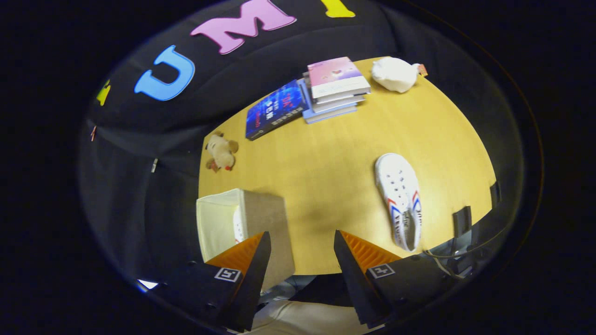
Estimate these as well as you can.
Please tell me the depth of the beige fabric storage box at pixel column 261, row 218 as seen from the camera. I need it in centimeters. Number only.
30
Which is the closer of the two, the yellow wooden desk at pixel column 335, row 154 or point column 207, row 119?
yellow wooden desk at pixel column 335, row 154
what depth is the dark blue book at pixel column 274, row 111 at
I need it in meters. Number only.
0.48
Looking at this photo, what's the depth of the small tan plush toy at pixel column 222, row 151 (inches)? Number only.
22
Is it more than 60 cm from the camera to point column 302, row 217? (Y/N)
N
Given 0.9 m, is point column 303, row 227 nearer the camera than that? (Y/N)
Y
